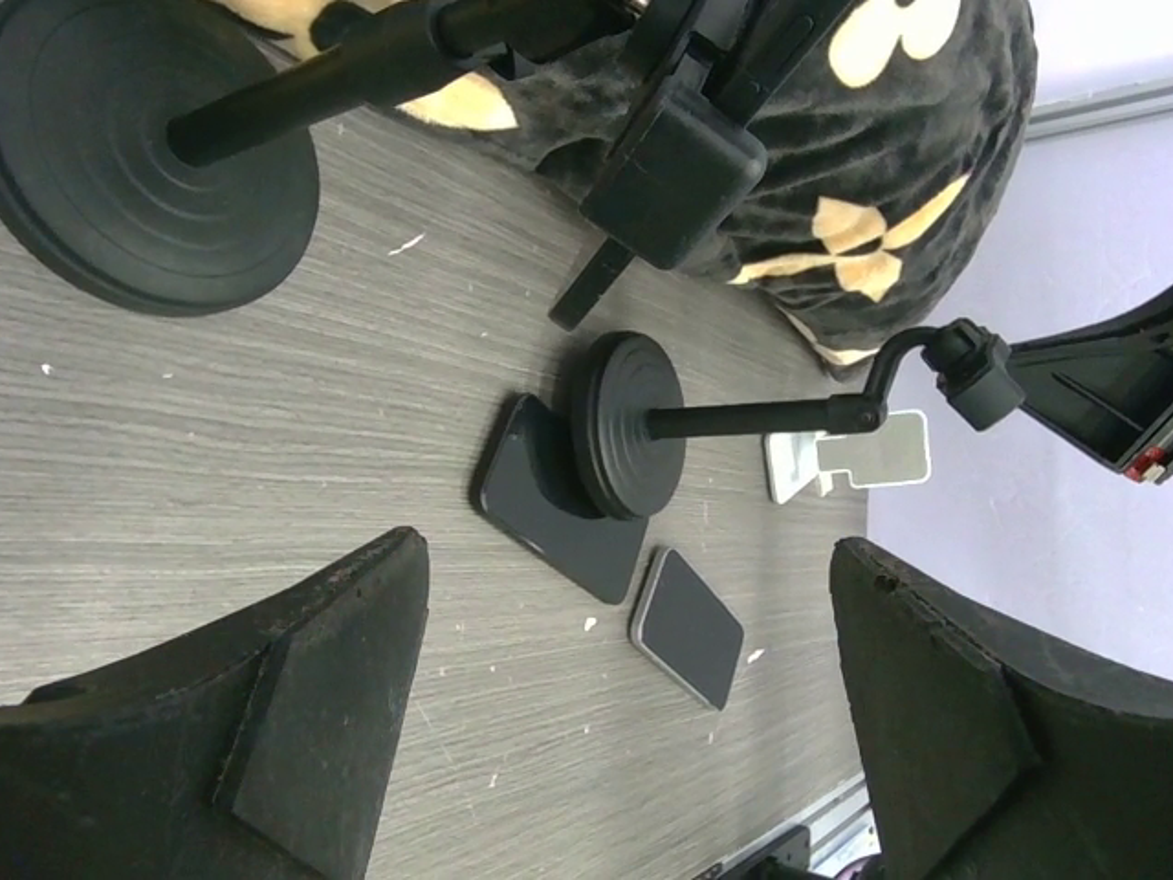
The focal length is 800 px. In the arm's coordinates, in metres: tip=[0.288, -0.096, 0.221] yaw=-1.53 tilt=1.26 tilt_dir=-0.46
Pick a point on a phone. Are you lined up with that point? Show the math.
Phone: at (686, 631)
Spot straight below the gripper: (118, 537)
Error right in the image: about 0.365 m
Error up in the image: about -0.067 m
Image right, in the arm's axes = (cos(yaw), sin(yaw)) = (cos(-1.53), sin(-1.53)) = (0.041, -0.999)
Image up, in the arm's axes = (-sin(yaw), cos(yaw)) = (0.999, 0.041)
Move = error right * image right + error up * image up = 0.365 * (0.041, -0.999) + (-0.067) * (0.999, 0.041) = (-0.052, -0.367) m
Target = tip + move = (0.288, -0.096) + (-0.052, -0.367) = (0.236, -0.463) m
Length of the move = sqrt((-0.052)^2 + (-0.367)^2) = 0.371 m
Lined up (within 0.02 m)? 0.371 >= 0.02, so no
